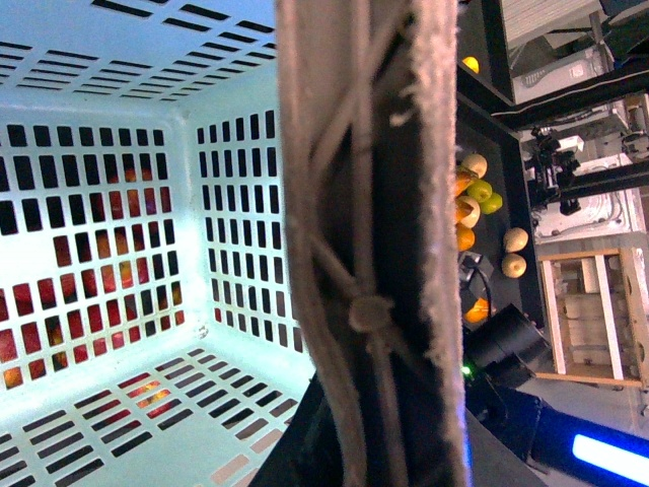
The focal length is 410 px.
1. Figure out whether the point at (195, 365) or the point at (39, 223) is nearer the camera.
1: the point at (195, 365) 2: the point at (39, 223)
2
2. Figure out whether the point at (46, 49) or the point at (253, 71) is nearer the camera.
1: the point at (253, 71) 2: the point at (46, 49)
2
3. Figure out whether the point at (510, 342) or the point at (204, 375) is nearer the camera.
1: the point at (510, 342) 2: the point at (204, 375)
2
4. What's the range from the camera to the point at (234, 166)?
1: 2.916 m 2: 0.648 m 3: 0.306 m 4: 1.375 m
3
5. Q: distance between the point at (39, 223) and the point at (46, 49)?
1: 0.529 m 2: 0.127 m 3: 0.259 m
2
